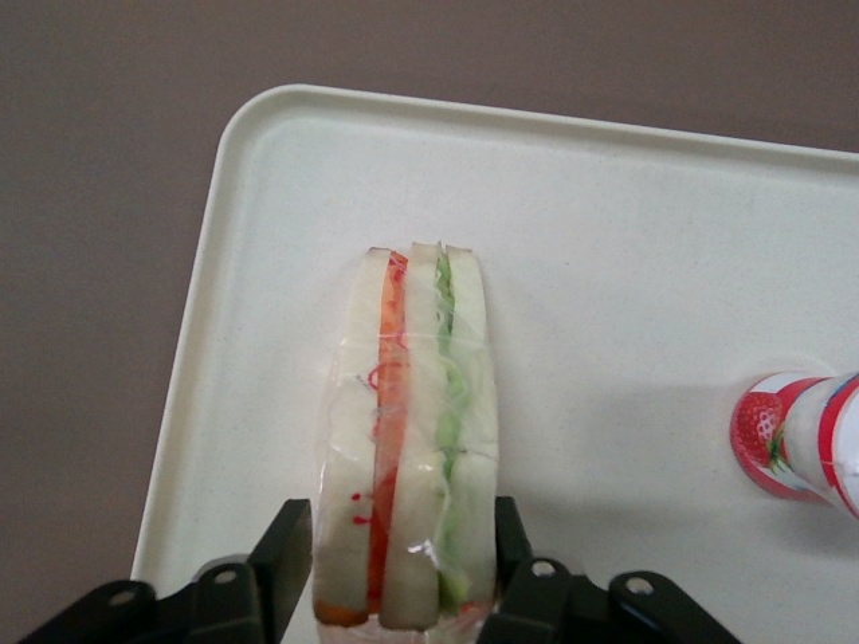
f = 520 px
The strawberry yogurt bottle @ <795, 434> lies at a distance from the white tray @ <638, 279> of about 3.2 inches.
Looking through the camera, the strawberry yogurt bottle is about 6.7 inches away.
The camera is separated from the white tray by 8.7 inches.
